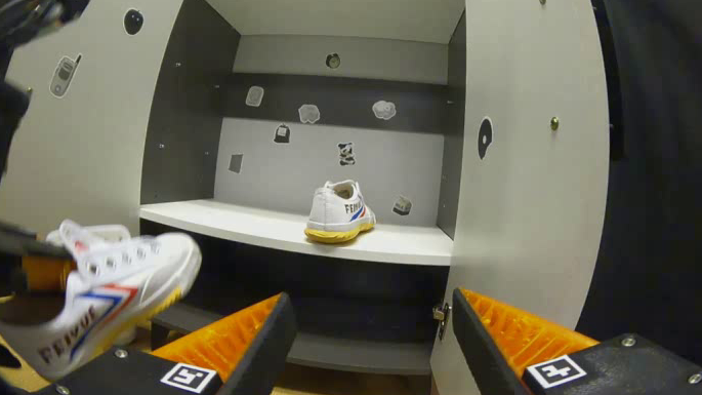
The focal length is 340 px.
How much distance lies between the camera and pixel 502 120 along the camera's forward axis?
249 millimetres

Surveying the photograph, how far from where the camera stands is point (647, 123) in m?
0.60

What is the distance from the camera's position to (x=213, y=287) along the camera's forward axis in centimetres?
62.1

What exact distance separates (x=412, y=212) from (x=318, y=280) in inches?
10.17

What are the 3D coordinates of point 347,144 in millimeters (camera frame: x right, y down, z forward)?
(-6, -122, 657)

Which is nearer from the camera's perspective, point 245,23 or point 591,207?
point 591,207

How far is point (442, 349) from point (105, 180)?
0.50m

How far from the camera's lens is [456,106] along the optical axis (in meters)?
0.51

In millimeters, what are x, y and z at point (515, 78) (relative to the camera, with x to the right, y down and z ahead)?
(129, -100, 215)

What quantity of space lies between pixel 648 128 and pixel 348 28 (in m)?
0.85

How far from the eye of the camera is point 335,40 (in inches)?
25.03

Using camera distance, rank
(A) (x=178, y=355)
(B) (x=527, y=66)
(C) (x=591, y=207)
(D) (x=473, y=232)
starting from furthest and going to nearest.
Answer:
(D) (x=473, y=232) → (B) (x=527, y=66) → (C) (x=591, y=207) → (A) (x=178, y=355)

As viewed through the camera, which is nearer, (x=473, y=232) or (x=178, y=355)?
(x=178, y=355)

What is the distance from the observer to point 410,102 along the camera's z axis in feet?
2.08

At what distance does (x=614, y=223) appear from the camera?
71.3cm

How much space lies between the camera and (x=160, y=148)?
1.586ft

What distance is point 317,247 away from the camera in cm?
41.1

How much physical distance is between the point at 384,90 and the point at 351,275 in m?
0.44

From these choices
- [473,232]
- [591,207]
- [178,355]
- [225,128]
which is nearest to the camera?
[178,355]

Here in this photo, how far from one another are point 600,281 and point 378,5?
3.248ft

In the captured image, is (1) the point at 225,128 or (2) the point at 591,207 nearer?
(2) the point at 591,207

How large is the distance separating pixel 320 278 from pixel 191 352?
600mm

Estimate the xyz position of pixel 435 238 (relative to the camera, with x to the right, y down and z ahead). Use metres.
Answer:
(0.131, 0.077, 0.505)
